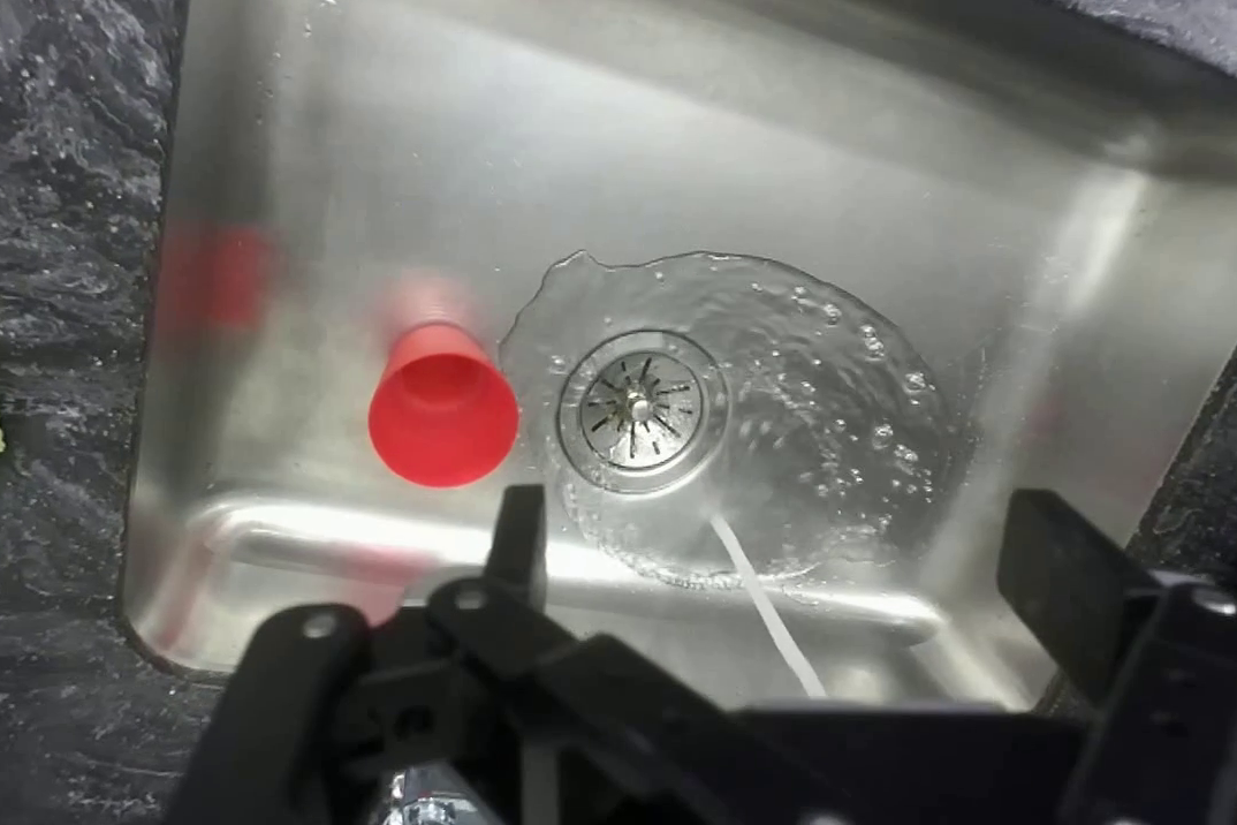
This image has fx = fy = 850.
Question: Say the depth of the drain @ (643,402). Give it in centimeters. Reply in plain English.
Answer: From the lens, the drain @ (643,402) is about 54.4 centimeters away.

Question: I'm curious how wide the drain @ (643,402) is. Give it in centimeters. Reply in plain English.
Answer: Side to side, the width of the drain @ (643,402) is about 10.9 centimeters.

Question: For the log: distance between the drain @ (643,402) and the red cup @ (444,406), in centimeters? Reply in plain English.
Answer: The distance separating the drain @ (643,402) and the red cup @ (444,406) is roughly 12.5 centimeters.

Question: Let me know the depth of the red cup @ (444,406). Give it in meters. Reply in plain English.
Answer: The z-distance from the camera to the red cup @ (444,406) is 0.515 meters.

